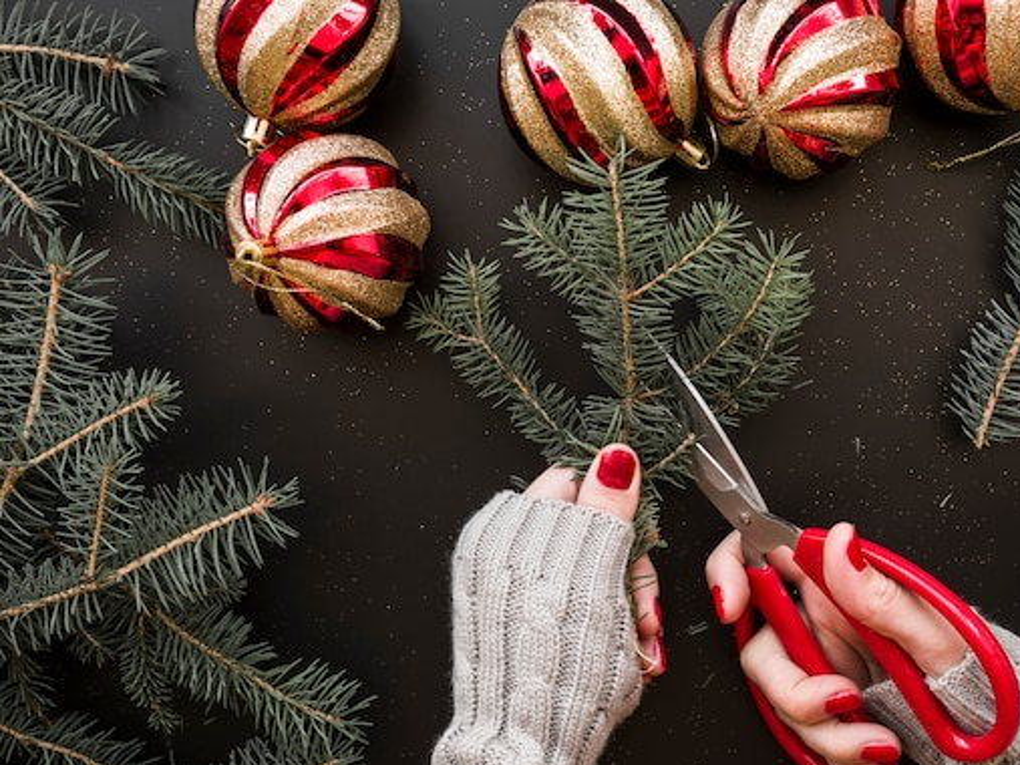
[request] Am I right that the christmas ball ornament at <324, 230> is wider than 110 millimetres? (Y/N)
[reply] N
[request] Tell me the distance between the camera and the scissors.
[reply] From the viewpoint of this photo, the scissors are 647 millimetres away.
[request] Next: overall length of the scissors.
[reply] A ruler laid along the scissors would read about 181 millimetres.
